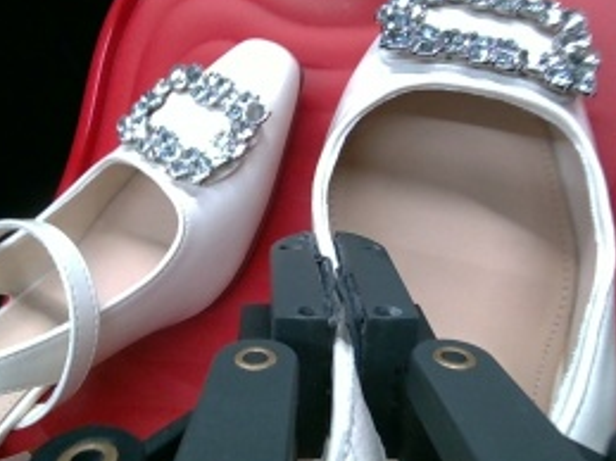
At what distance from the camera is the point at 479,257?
16.1 centimetres

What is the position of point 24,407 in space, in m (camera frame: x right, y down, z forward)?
(-0.096, 0.060, 0.167)

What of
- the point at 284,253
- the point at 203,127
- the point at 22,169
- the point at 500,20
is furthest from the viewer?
the point at 22,169

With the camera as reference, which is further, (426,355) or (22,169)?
(22,169)

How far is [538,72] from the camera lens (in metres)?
0.130

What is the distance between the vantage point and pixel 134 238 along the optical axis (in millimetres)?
214

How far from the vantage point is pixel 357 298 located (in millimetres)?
87

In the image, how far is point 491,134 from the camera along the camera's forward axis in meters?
0.162

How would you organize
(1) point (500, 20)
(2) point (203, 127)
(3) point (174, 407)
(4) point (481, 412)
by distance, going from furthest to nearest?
(3) point (174, 407)
(2) point (203, 127)
(1) point (500, 20)
(4) point (481, 412)

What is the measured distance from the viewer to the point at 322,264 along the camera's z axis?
0.103m

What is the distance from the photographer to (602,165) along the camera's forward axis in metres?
0.158

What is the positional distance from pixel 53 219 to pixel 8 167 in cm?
109.7

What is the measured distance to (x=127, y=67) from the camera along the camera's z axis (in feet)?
0.877

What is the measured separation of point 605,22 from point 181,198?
147mm

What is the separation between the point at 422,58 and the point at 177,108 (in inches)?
3.63

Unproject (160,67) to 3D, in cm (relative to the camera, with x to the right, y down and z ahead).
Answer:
(-7.4, -8.2, 25.9)

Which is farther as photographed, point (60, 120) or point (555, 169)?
point (60, 120)

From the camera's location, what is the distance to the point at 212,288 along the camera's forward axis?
19.0 centimetres

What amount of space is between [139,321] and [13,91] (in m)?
1.159

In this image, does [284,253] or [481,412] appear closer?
[481,412]

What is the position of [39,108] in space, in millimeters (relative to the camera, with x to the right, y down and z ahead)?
(-624, -284, 1174)

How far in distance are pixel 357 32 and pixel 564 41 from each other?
0.097 meters

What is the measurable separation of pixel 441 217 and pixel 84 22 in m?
1.320
